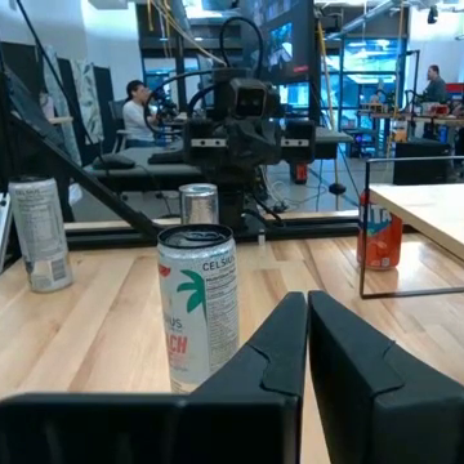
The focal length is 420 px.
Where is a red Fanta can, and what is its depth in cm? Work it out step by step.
Pixel: (383, 250)
Endpoints: (359, 230), (401, 232)
Apparent size = sqrt((401 - 359)^2 + (232 - 230)^2) = 42 px
Real size: about 6.2 cm
Depth = focal length * real size / apparent size = 420 * 6.2 / 42 = 62.0 cm
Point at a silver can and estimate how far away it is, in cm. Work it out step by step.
Pixel: (197, 246)
Endpoints: (162, 310), (237, 306)
Apparent size = sqrt((237 - 162)^2 + (310 - 306)^2) = 75 px
Real size: about 5.4 cm
Depth = focal length * real size / apparent size = 420 * 5.4 / 75 = 30.2 cm
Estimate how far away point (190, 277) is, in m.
0.284
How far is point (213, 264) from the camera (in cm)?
28.7
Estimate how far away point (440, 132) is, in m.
4.646
